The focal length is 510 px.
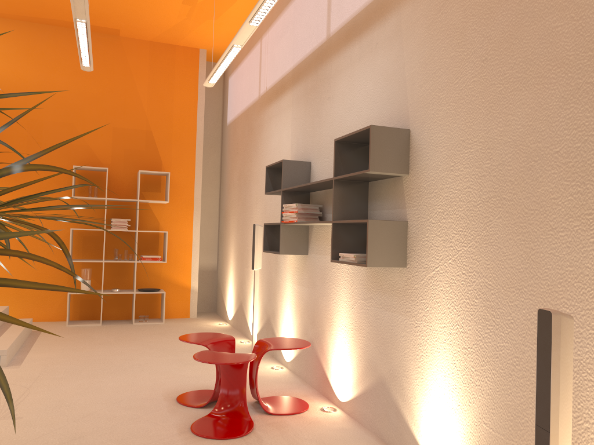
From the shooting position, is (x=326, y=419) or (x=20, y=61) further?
(x=20, y=61)

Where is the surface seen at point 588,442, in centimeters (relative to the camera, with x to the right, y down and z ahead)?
(102, 77, 179)

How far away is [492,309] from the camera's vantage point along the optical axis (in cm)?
226

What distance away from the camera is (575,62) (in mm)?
1907

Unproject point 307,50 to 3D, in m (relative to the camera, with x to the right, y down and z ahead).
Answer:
(0.09, -1.51, 4.53)

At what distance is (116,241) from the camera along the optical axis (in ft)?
22.8

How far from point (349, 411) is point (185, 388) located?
132 cm

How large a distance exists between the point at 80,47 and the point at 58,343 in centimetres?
302

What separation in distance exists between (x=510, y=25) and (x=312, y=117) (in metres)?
2.28

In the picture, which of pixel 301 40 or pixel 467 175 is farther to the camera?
pixel 301 40

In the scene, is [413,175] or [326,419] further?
[326,419]

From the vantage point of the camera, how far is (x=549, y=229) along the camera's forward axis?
1.99 m

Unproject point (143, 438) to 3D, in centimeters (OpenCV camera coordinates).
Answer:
(-90, 127, 301)

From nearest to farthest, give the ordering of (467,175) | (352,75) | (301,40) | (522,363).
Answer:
(522,363) < (467,175) < (352,75) < (301,40)

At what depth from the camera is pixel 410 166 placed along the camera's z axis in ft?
9.56

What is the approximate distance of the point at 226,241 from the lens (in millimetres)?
7263

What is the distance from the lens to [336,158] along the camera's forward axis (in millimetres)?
3297

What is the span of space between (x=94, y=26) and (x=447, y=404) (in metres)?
6.36

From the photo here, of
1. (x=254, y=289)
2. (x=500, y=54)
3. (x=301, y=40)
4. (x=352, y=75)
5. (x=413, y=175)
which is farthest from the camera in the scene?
(x=254, y=289)

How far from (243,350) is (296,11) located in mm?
3413

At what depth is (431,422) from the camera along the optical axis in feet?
8.66

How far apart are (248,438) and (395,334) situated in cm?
107

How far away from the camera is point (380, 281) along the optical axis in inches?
125
